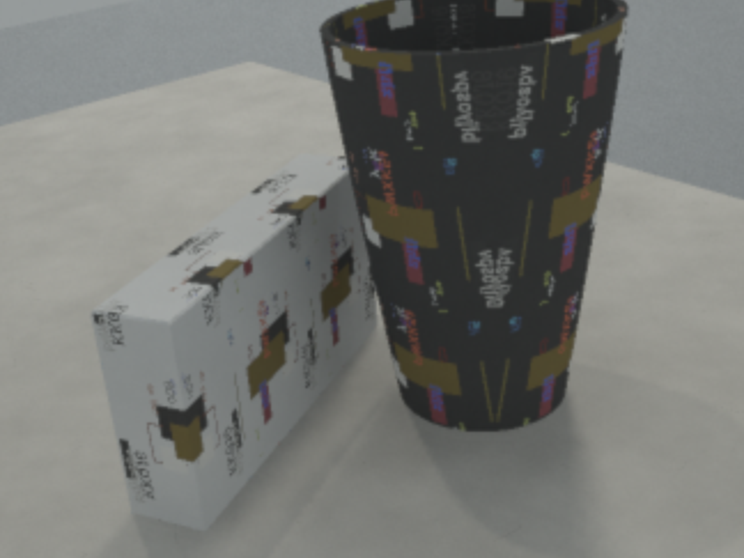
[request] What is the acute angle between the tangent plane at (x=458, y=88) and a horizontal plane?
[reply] ~84°.
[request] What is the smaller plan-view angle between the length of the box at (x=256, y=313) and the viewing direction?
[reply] ~25°.
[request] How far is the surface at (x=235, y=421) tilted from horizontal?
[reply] ~90°.
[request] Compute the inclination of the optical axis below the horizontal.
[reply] ~26°.
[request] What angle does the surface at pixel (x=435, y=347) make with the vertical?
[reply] ~8°.
